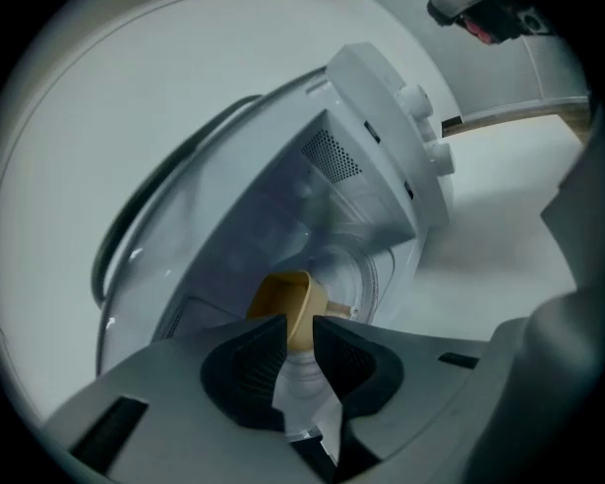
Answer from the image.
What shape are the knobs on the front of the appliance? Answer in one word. Round
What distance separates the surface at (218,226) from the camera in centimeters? 7.4 cm or so.
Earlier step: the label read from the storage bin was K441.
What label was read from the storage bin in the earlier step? The label read from the storage bin was K441.
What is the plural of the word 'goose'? The plural of 'goose' is 'geese'.
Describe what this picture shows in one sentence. A gripper with black fingers is at a yellowish container by the opening of a white microwave with its door open.
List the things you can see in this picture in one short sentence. There is an open white microwave, a yellowish container, a white surface and a gripper with black fingers.
